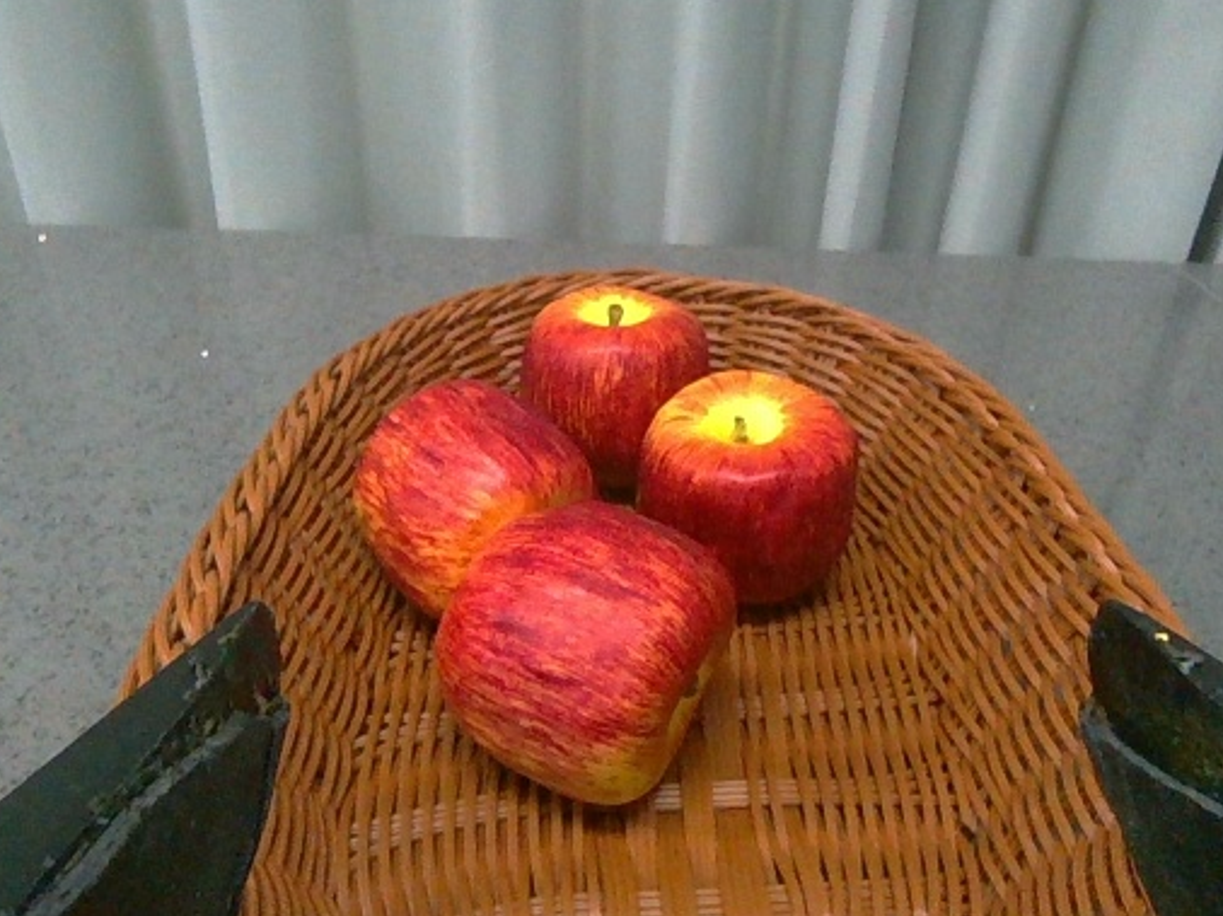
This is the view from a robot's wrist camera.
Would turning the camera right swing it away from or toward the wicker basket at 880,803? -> toward
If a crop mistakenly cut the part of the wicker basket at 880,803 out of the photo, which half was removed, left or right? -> right
